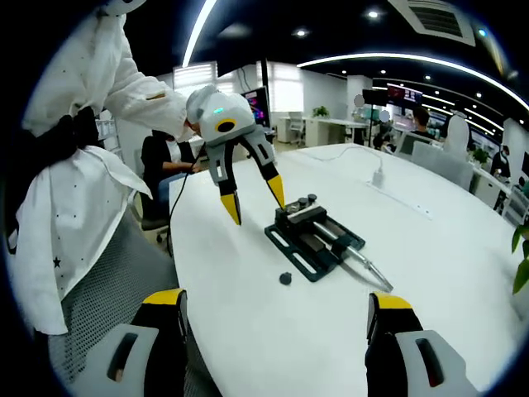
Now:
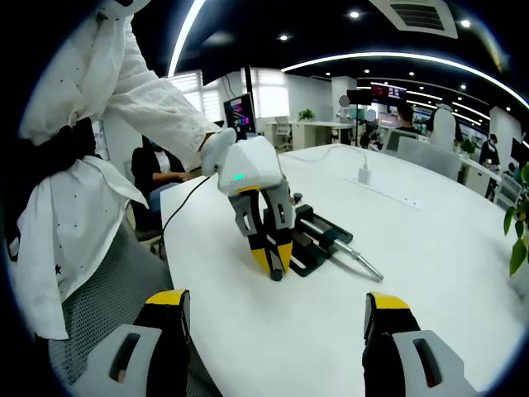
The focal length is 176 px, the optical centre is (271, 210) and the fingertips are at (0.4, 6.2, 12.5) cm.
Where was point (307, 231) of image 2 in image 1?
[320, 235]
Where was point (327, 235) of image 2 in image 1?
[340, 241]
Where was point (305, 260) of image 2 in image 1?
[316, 265]
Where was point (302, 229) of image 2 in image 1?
[314, 232]
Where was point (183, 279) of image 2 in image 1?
[187, 274]
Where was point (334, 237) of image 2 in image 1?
[347, 244]
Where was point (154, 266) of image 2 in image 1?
[158, 260]
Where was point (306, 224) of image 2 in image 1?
[319, 227]
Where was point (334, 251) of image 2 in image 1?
[346, 257]
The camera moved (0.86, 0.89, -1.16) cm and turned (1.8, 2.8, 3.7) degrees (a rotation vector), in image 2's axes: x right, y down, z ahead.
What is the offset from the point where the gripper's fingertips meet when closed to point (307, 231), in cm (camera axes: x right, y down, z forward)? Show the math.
Match in image 1: (320, 235)
Lens distortion: small
Corrected for the turn = (320, 235) rotated by (-1.8, -2.8, -3.7) degrees = (313, 237)
Shift in x = 313 - 307 = 6 px, too small to triangulate
Estimated depth ≈ 30.6 cm
Right of the camera ≈ 6.4 cm
Down from the camera ≈ 3.8 cm
Offset = (right, down, depth) - fingertips = (6.4, 3.8, 30.6) - (0.4, 6.2, 12.5) = (6.0, -2.4, 18.1) cm
If I closed now, would that point be between the fingertips? no
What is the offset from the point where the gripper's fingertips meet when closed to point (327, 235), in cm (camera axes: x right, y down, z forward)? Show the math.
Match in image 1: (340, 241)
Lens distortion: small
Corrected for the turn = (340, 241) rotated by (-1.8, -2.8, -3.7) degrees = (333, 242)
Shift in y = 242 - 235 = 7 px, too small to triangulate
Estimated depth ≈ 26.9 cm
Right of the camera ≈ 8.9 cm
Down from the camera ≈ 4.0 cm
Offset = (right, down, depth) - fingertips = (8.9, 4.0, 26.9) - (0.4, 6.2, 12.5) = (8.5, -2.2, 14.4) cm
If I closed now, would that point be between the fingertips? no
